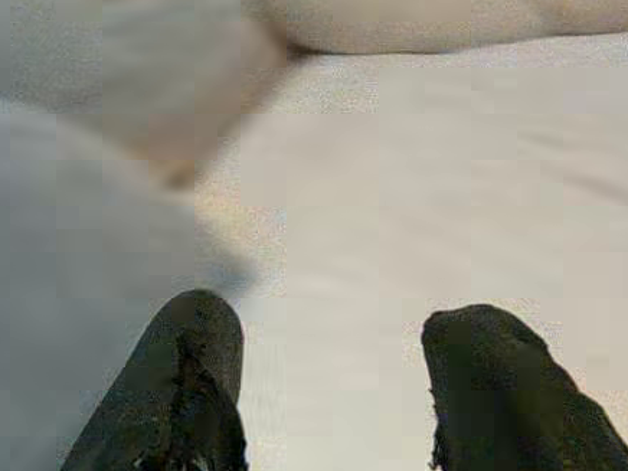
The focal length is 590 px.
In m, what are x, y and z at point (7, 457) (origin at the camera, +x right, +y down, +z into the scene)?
(-0.145, 0.105, 0.267)

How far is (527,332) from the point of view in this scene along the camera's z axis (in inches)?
3.37

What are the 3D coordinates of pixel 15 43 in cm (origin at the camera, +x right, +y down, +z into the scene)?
(-23.3, -14.9, 45.9)

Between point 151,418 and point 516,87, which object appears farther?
point 516,87

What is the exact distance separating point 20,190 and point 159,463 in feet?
1.07

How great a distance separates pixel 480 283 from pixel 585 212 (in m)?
0.14

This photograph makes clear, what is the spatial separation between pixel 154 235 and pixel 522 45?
0.78 m

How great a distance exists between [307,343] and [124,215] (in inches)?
6.14

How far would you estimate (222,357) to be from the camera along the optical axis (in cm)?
8.2

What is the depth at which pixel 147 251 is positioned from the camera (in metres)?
0.38

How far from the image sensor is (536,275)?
1.535ft

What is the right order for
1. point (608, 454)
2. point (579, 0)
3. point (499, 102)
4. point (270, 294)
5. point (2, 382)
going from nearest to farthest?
point (608, 454) < point (2, 382) < point (270, 294) < point (499, 102) < point (579, 0)

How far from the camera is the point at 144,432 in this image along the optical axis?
6.1 cm

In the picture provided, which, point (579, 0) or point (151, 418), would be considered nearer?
point (151, 418)

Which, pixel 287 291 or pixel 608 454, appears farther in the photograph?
pixel 287 291

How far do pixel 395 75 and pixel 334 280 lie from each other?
526mm

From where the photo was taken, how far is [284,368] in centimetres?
40.5

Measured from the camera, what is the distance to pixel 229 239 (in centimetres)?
56.0

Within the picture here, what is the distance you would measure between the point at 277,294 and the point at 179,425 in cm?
41.6

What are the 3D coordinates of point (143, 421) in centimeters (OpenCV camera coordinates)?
(-1.9, 2.0, 6.3)

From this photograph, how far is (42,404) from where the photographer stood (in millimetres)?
289

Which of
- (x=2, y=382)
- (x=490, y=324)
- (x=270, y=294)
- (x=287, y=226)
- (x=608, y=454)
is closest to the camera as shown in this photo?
(x=608, y=454)

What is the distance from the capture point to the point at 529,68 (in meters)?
0.88
